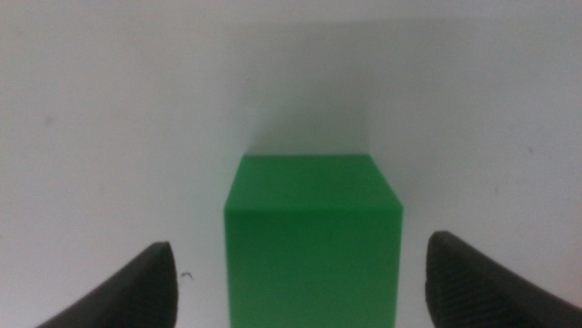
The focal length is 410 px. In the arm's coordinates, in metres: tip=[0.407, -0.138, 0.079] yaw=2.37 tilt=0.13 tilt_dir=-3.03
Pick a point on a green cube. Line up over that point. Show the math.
Green cube: pixel (313, 239)
Going straight down, the gripper lands at: (304, 271)
Offset right in the picture ~ 0.003 m
Offset up in the picture ~ 0.010 m
Picture right, in the arm's axes = (cos(yaw), sin(yaw)) = (cos(2.37), sin(2.37)) = (-0.717, 0.697)
Picture up, in the arm's axes = (-sin(yaw), cos(yaw)) = (-0.697, -0.717)
Move = offset right * picture right + offset up * picture up = 0.003 * (-0.717, 0.697) + 0.010 * (-0.697, -0.717) = (-0.009, -0.005) m
Target = tip + move = (0.407, -0.138) + (-0.009, -0.005) = (0.398, -0.143) m
Length of the move = sqrt((-0.009)**2 + (-0.005)**2) = 0.010 m
Lined up before the move (within 0.02 m)? 0.010 < 0.02, so yes
